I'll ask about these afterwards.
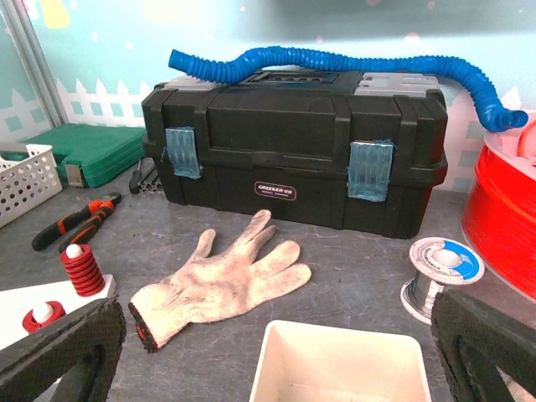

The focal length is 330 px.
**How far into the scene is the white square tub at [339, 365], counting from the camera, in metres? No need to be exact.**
approx. 0.26 meters

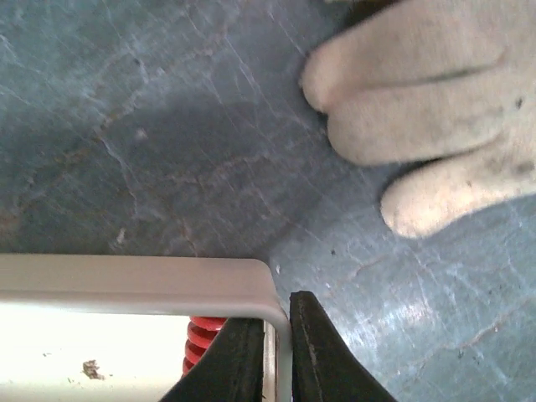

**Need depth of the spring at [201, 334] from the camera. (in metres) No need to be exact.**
approx. 0.12 meters

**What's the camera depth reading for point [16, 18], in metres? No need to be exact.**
approx. 0.15 meters

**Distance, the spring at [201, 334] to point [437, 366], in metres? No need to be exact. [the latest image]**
approx. 0.11 meters

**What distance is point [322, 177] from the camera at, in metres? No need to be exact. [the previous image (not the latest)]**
approx. 0.42 meters

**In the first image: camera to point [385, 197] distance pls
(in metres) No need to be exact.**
approx. 0.40 meters

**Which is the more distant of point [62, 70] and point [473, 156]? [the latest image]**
point [62, 70]

